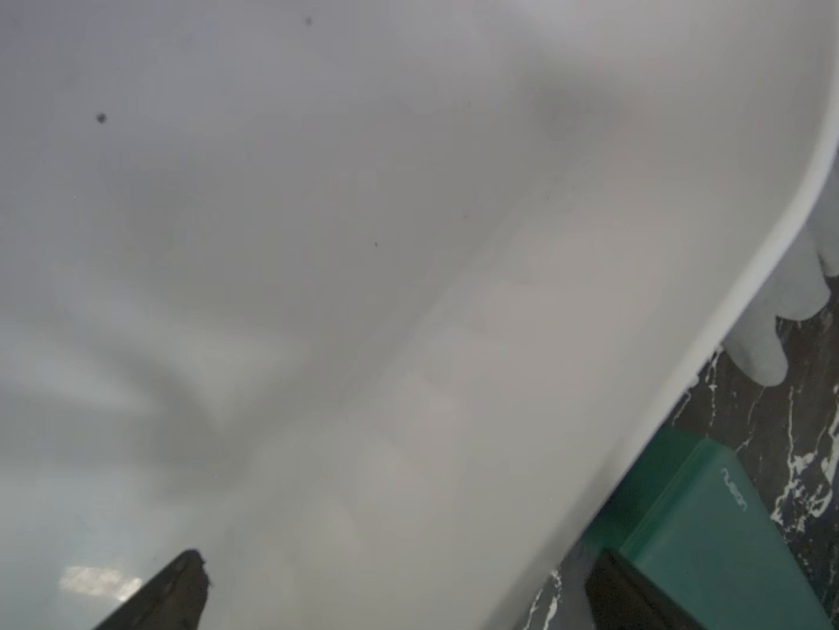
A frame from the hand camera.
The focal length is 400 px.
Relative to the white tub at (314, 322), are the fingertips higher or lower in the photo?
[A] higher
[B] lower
[B] lower

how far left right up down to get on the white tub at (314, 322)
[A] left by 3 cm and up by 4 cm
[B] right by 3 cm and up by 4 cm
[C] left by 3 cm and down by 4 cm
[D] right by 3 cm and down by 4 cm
[A] left by 3 cm and up by 4 cm

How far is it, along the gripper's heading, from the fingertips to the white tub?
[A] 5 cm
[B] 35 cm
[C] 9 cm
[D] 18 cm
[A] 5 cm

